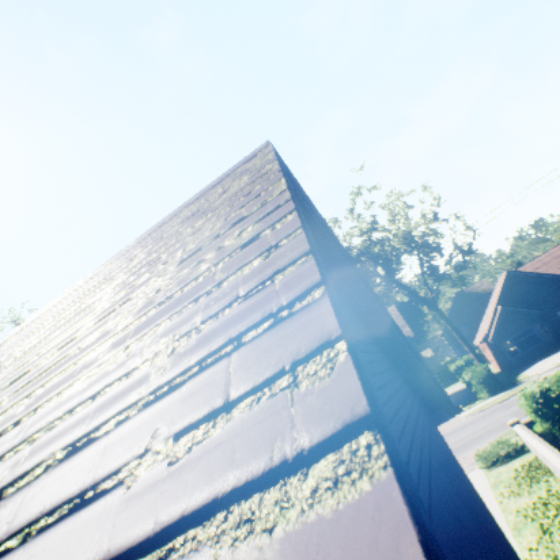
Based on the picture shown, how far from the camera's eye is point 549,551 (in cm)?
948

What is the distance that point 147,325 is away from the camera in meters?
2.44

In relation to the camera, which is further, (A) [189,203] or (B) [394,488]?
(A) [189,203]

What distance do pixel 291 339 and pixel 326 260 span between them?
555cm

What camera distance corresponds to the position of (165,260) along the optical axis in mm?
3719

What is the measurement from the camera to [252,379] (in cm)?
130

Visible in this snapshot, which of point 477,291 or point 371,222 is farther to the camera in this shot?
point 477,291

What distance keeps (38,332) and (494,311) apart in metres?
43.0

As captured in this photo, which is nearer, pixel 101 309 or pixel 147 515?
pixel 147 515

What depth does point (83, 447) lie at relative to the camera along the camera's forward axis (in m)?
1.64

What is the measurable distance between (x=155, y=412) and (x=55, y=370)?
72.9 inches

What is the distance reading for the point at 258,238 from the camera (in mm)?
2458

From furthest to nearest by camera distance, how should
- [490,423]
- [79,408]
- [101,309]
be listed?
[490,423] → [101,309] → [79,408]

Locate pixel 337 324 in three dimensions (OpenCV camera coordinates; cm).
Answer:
(16, 13, 125)

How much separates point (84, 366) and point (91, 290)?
2814 mm

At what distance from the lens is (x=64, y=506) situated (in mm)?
1375

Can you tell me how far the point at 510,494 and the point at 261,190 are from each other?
14.2 m

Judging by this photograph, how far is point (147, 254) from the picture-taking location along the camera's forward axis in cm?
461

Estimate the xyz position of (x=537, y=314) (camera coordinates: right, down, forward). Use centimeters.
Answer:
(2278, 310, 3978)

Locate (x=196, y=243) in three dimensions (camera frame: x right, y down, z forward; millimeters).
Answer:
(-676, -285, 3442)

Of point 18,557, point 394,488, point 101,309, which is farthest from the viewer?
point 101,309

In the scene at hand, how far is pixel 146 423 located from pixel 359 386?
85 centimetres

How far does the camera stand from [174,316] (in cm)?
227
